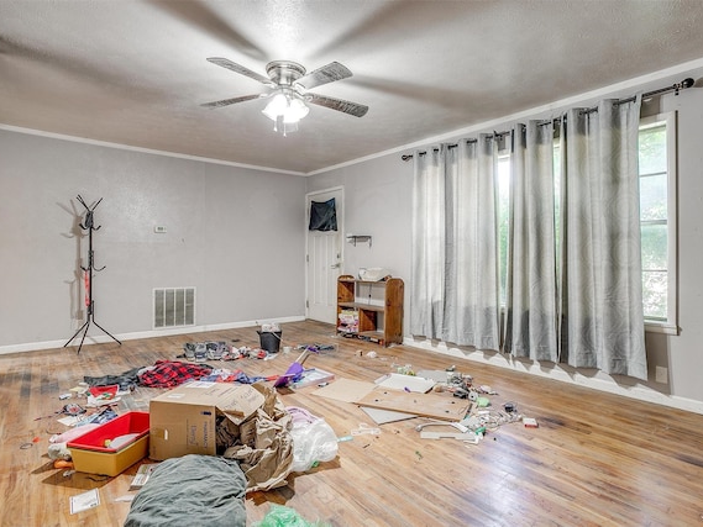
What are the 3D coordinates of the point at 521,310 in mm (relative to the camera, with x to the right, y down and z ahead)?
(1644, 452, 3606)

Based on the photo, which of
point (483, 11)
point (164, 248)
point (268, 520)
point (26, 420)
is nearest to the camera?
point (268, 520)

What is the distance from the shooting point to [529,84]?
10.3 ft

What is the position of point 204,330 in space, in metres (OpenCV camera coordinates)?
(-2.18, 0.99, 5.73)

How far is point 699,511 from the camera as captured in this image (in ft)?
5.48

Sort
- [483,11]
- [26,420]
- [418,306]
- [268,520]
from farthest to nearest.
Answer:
1. [418,306]
2. [26,420]
3. [483,11]
4. [268,520]

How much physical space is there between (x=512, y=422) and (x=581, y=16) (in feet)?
8.60

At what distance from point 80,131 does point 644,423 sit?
243 inches

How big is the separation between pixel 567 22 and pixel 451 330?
9.82 ft

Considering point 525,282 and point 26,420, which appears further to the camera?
point 525,282

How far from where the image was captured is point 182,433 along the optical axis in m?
2.08

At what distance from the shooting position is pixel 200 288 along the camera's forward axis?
5.75 metres

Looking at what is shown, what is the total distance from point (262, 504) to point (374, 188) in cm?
433

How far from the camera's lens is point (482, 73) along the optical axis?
2.98 m

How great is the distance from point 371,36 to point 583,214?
2.27 metres

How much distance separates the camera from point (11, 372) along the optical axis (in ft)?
12.4

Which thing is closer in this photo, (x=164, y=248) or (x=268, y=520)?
(x=268, y=520)

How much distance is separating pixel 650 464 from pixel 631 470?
0.16 meters

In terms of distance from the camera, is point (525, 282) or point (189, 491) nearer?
point (189, 491)

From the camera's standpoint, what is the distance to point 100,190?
499cm

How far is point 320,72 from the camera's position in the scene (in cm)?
250

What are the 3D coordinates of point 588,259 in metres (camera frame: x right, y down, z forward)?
(2.03, -0.03, 3.17)

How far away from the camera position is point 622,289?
296cm
